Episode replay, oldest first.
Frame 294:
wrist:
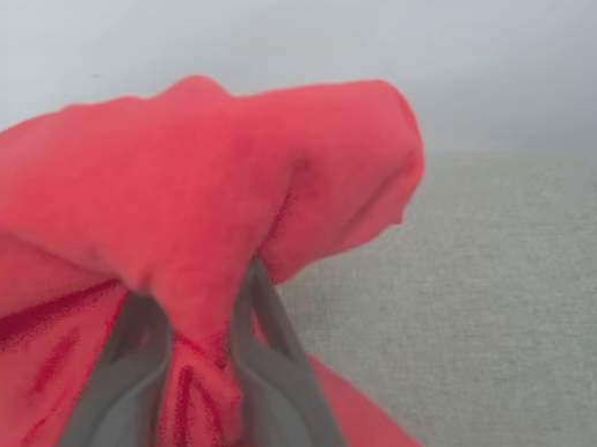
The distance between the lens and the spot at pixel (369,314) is 27.5 cm.
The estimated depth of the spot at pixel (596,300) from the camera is 28.7 cm.
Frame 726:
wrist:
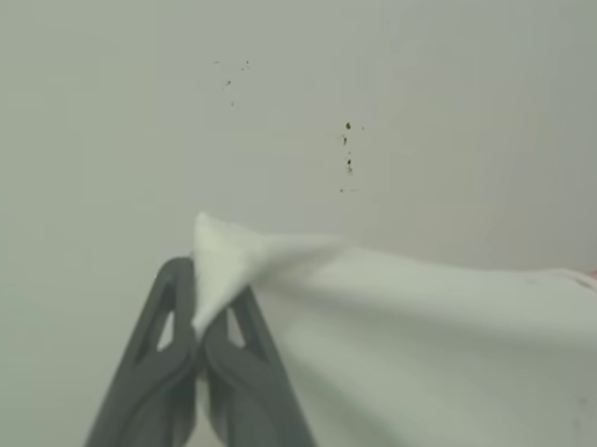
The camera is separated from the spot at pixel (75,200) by 34.6 cm.
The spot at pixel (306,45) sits 39.6 cm from the camera.
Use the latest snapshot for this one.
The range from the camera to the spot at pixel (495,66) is 43.6 cm.
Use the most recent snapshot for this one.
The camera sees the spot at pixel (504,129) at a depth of 43.6 cm.
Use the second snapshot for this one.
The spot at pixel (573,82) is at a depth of 45.3 cm.
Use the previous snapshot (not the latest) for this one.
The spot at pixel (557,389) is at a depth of 25.5 cm.
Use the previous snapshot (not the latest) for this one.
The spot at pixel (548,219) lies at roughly 32.5 cm from the camera.
